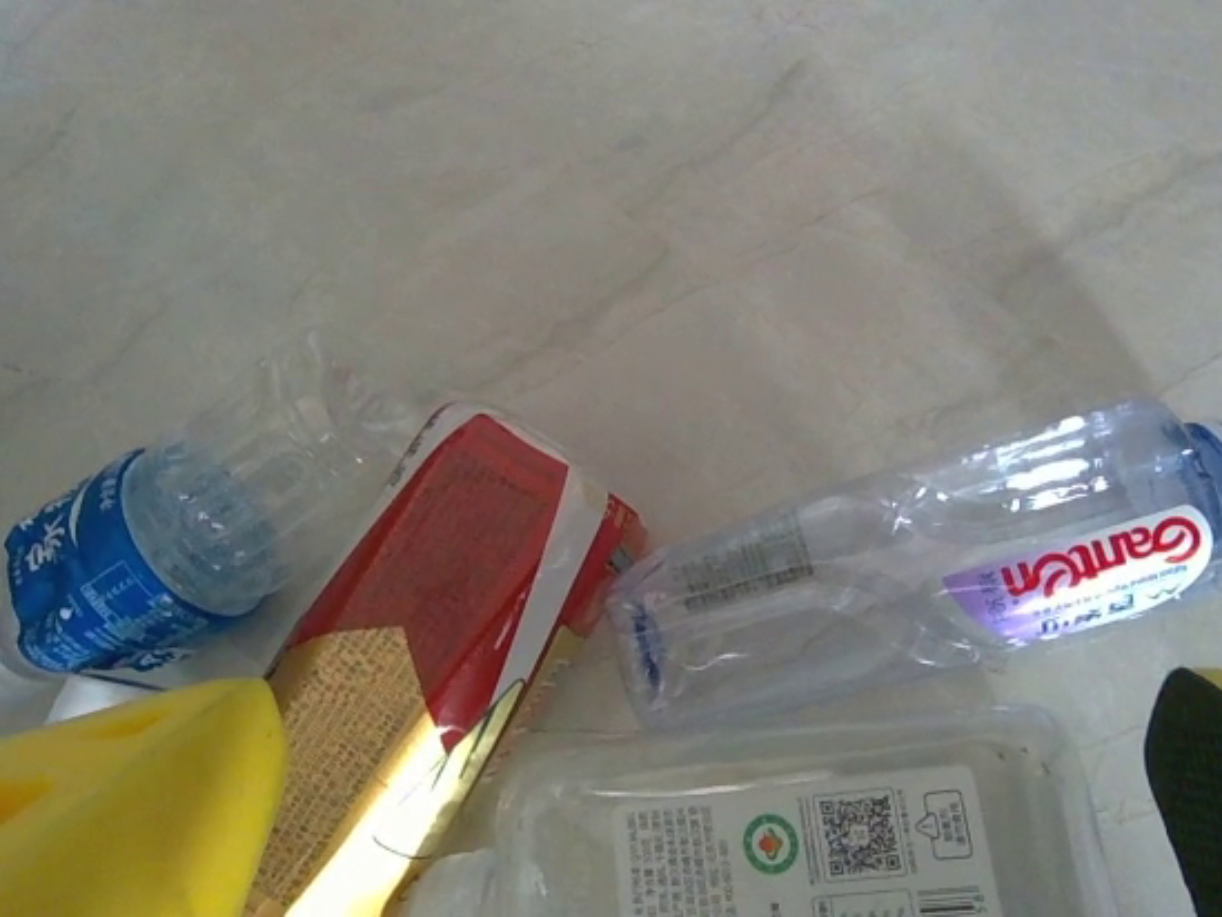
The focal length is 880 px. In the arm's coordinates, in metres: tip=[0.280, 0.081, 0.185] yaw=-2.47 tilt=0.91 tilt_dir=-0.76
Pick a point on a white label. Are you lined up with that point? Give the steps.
White label: at (887, 844)
Going straight down, the gripper lands at: (806, 762)
Gap right in the picture ~ 0.017 m
Gap up in the picture ~ -0.017 m
Picture right, in the arm's axes = (cos(yaw), sin(yaw)) = (cos(-2.47), sin(-2.47)) = (-0.783, -0.622)
Picture up, in the arm's axes = (-sin(yaw), cos(yaw)) = (0.622, -0.783)
Move = gap right * picture right + gap up * picture up = 0.017 * (-0.783, -0.622) + (-0.017) * (0.622, -0.783) = (-0.024, 0.003) m
New position = tip + move = (0.280, 0.081) + (-0.024, 0.003) = (0.256, 0.084) m
Length of the move = sqrt((-0.024)**2 + 0.003**2) = 0.024 m
Lined up (within 0.02 m)? 0.024 >= 0.02, so no
